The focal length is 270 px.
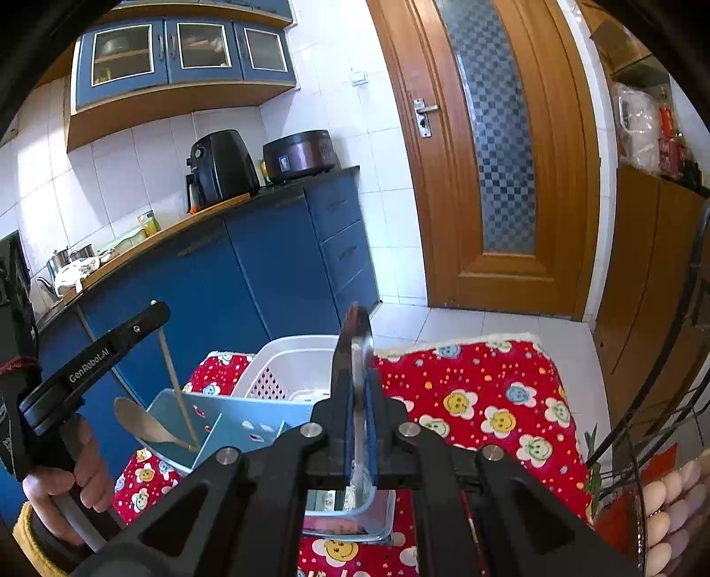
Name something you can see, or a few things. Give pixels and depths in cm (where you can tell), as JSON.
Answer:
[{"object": "clear plastic container", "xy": [351, 519]}, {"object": "wooden spoon", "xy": [142, 422], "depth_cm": 15.5}, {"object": "white basket", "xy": [293, 364], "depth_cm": 32.9}, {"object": "wooden door", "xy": [497, 156], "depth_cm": 87.5}, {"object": "flat metal utensil", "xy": [359, 370], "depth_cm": 12.0}, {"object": "blue holder", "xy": [240, 426], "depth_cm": 19.3}]

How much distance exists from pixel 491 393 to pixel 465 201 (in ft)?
3.294

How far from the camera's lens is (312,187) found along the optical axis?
0.972 meters

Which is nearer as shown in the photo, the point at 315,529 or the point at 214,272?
the point at 315,529

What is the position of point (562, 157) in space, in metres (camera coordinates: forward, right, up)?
(0.729, 0.828, 0.607)

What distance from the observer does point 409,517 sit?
18.8 centimetres

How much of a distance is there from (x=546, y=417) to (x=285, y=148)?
1.182 meters

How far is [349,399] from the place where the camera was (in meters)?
0.095

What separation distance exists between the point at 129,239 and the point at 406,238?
122.4 cm

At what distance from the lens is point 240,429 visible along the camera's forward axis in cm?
19.4

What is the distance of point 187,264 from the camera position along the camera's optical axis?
585mm

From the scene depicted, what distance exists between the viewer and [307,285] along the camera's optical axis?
3.346 ft

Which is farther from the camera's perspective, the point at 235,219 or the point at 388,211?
the point at 388,211

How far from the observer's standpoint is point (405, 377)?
1.074 ft

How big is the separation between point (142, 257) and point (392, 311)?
1.247m

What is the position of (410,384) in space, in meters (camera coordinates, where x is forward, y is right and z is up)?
(0.320, 0.066, -0.093)

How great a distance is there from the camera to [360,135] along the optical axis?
1095mm

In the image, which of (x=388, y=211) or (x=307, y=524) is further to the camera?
(x=388, y=211)
